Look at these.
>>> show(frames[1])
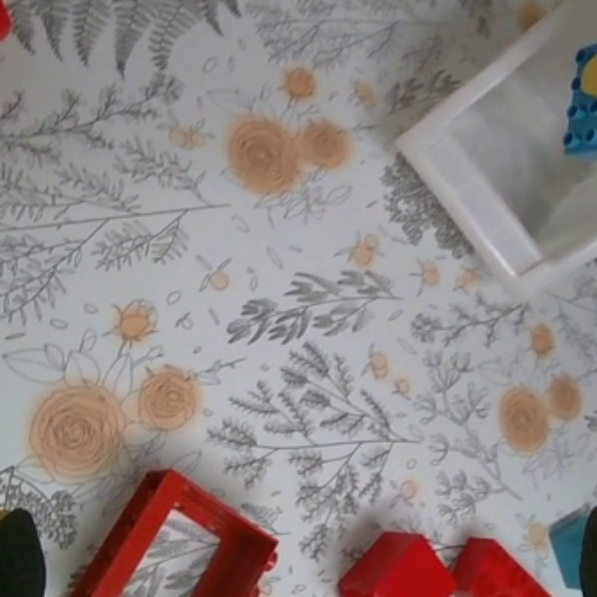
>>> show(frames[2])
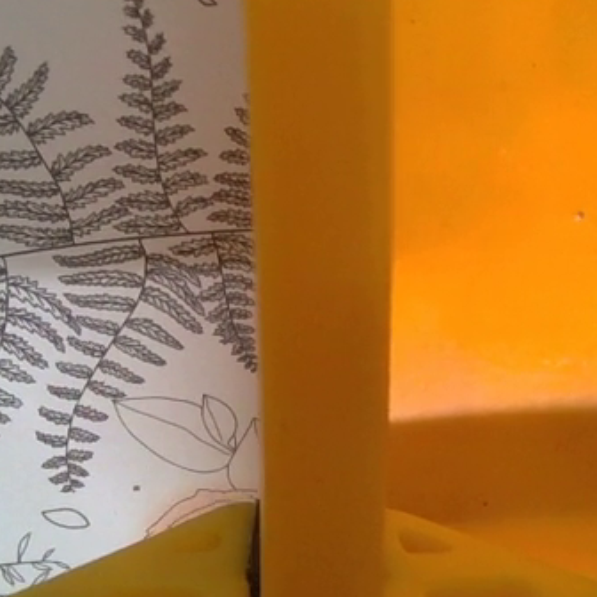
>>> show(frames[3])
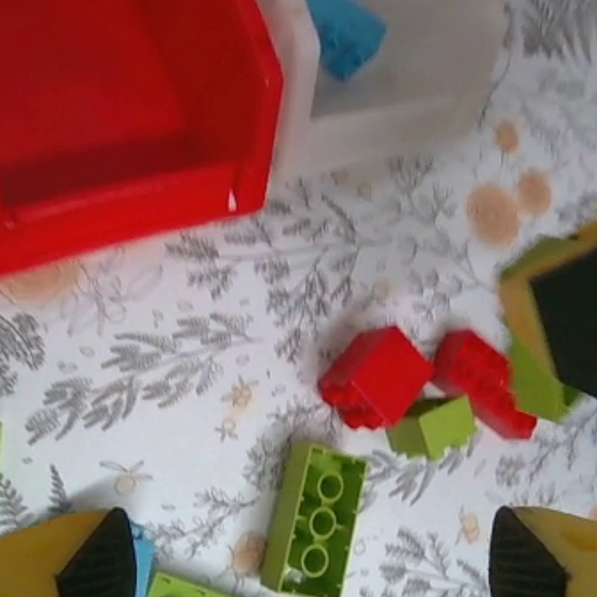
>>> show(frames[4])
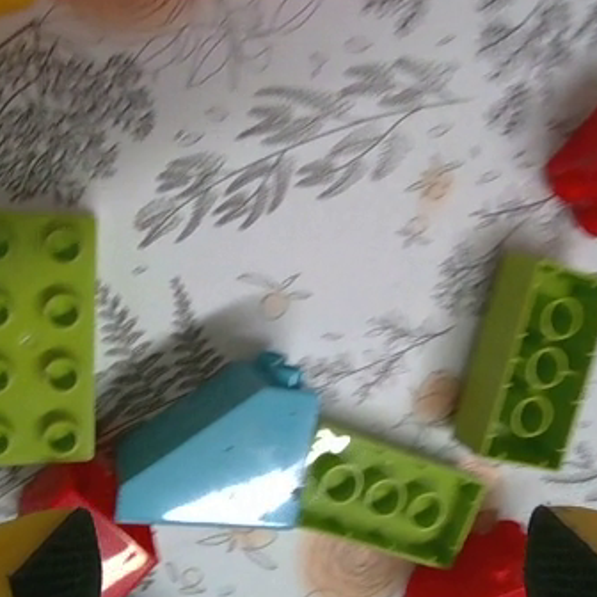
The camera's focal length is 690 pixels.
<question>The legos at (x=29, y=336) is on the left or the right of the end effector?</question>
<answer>Left for the legos at (x=29, y=336).</answer>
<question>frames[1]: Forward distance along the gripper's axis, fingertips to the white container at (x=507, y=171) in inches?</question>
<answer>Around 15.2 inches to go.</answer>
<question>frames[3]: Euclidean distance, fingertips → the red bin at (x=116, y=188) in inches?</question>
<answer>I'd put it at 7.8 inches.</answer>
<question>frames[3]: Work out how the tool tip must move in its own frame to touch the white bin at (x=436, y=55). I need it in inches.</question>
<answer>2.8 inches right, 0.9 inches up and 12.5 inches forward to get there.</answer>
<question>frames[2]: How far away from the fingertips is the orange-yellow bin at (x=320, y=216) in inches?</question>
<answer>About 2.2 inches straight-line.</answer>
